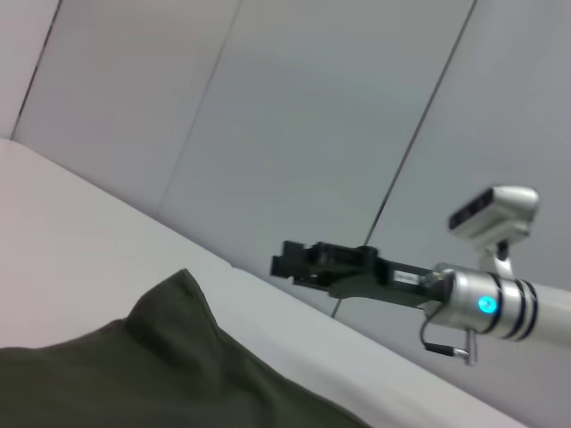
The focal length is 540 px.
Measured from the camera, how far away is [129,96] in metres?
1.044

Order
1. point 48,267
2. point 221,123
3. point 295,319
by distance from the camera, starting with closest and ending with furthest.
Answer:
point 48,267, point 295,319, point 221,123

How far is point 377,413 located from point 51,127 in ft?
2.878

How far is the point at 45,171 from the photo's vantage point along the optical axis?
1.003 metres

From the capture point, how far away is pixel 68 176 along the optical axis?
104.7 centimetres

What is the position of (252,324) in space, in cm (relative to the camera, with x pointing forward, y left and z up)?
(66.4, 3.3, -13.0)

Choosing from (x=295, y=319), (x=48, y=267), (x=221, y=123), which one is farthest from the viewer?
(x=221, y=123)

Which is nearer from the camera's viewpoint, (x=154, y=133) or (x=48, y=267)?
(x=48, y=267)

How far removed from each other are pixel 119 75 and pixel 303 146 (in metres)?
0.410

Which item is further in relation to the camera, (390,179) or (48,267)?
(390,179)

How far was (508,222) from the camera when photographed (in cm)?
49.2

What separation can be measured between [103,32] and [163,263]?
56.1 cm

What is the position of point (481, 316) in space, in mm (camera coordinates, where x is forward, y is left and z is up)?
(473, -174, -85)

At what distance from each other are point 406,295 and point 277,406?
0.152m

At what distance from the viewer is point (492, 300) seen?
1.551ft

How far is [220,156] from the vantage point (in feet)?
3.158

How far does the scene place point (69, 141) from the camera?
3.596 feet

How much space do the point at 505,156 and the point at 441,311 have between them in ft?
1.281

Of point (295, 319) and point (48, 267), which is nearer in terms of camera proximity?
point (48, 267)

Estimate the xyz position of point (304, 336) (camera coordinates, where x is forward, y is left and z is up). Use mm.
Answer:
(704, -33, -154)

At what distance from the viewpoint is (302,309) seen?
2.717ft

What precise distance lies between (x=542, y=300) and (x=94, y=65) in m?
0.922

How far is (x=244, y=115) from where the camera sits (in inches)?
37.31
